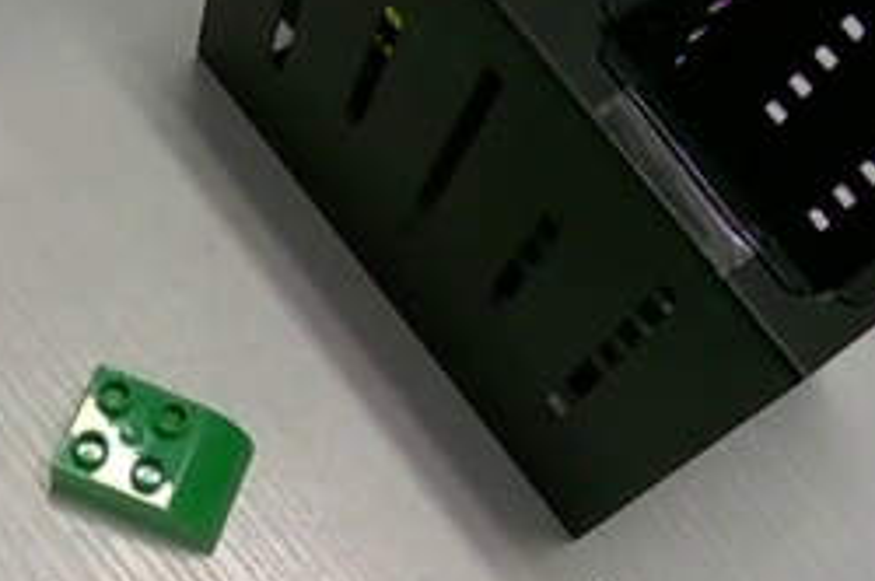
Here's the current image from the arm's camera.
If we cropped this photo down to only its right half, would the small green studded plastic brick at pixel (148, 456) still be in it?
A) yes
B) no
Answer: B) no
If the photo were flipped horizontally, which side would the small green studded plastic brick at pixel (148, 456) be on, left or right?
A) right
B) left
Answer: A) right
